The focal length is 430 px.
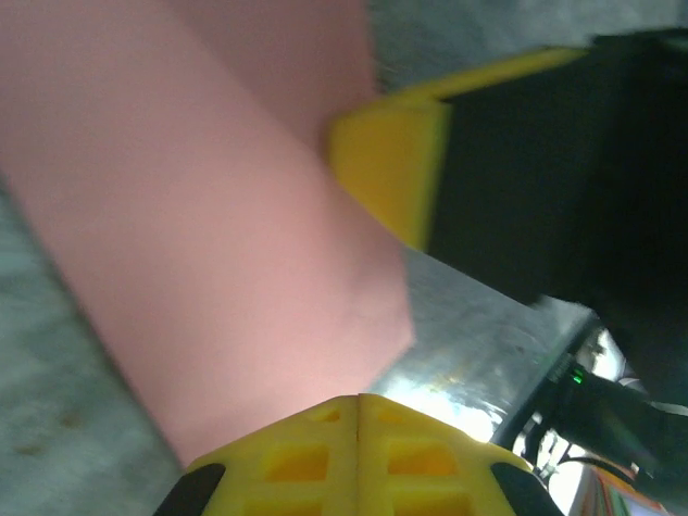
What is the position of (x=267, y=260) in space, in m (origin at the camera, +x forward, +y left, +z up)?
(0.117, 0.021, -0.001)

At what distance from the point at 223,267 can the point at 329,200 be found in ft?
0.128

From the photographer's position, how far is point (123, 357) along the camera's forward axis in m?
0.095

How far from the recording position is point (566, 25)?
8.84 inches

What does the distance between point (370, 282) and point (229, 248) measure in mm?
59

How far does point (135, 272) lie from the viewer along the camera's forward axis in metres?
0.092

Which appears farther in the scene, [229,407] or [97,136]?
[229,407]

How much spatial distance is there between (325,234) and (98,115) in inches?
2.66

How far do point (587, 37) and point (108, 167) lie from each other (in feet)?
0.904

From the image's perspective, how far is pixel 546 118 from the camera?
8.3 cm

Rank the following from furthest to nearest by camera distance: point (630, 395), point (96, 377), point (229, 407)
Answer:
point (630, 395) → point (229, 407) → point (96, 377)

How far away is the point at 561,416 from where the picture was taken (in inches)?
13.63

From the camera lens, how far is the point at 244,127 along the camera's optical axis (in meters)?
0.103

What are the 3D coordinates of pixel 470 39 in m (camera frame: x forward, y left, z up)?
(0.163, -0.049, 0.084)

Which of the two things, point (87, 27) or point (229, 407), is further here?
point (229, 407)

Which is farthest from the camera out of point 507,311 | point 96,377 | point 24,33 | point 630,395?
point 630,395

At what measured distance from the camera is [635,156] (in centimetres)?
8.6

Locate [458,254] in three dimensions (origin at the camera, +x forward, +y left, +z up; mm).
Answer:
(103, -28, 1)

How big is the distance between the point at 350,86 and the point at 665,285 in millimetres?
93

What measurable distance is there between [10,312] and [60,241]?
0.60 inches

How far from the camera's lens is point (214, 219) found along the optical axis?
0.338ft

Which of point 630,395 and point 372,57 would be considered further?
point 630,395

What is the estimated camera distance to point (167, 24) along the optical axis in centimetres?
8.6
